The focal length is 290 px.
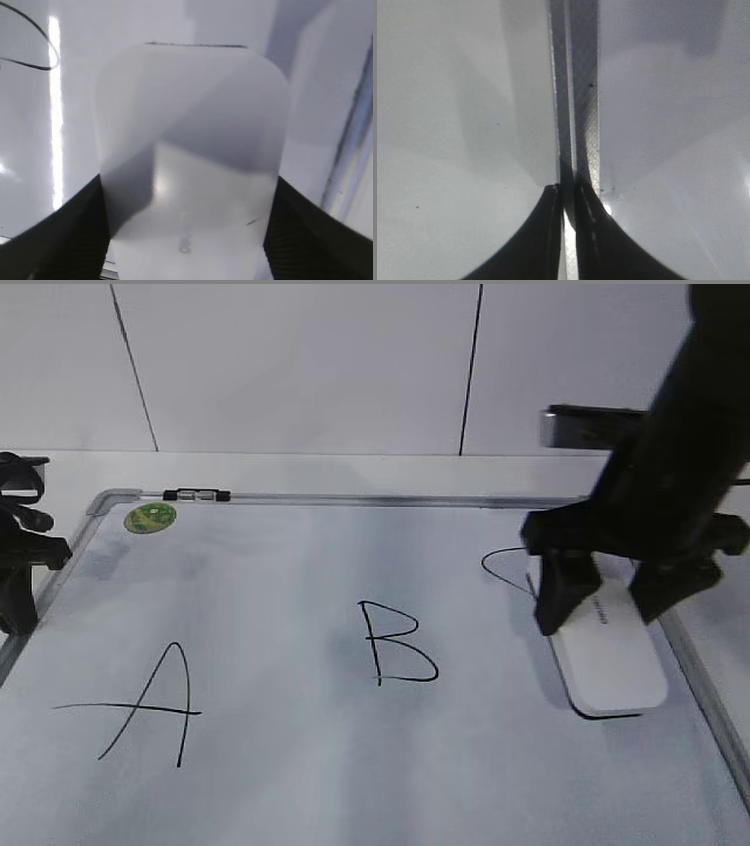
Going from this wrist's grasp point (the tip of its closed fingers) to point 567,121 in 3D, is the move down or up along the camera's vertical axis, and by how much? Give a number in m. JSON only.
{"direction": "up", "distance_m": 0.036}

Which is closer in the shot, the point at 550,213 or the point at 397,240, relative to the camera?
the point at 550,213

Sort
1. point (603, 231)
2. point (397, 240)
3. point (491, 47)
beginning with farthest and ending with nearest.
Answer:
point (397, 240) → point (491, 47) → point (603, 231)

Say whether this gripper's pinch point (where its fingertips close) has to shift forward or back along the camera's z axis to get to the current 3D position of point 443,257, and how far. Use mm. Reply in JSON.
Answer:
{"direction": "forward", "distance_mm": 25}

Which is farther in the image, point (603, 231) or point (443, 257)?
point (443, 257)

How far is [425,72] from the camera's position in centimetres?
11.3

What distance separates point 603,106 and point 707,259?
108 millimetres

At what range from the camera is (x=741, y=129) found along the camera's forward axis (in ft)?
0.43

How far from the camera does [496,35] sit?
0.11 m

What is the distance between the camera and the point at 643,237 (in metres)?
0.15

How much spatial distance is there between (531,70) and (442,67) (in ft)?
0.11

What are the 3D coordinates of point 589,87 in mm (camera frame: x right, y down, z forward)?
(11, -17, 116)

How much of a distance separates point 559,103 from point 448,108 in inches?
1.80

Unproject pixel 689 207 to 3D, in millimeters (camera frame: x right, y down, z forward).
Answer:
(62, 38, 143)

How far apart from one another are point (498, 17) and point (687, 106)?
8.6 cm

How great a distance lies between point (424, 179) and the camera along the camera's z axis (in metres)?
0.13

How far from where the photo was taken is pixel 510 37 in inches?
4.37

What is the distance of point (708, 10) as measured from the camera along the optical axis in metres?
0.11

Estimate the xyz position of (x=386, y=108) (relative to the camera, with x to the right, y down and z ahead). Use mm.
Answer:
(-72, -9, 117)

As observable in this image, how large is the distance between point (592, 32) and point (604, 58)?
1.1 cm

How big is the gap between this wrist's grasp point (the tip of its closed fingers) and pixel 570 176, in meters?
0.01

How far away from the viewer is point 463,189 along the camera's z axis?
0.435ft

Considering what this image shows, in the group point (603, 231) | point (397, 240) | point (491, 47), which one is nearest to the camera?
point (603, 231)

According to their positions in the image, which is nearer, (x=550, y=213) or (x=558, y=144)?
(x=550, y=213)

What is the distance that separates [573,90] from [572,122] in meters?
0.01

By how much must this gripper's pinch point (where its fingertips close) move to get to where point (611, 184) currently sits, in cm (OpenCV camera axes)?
(2.0, -0.7, 1.3)

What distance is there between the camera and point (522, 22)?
0.11 m
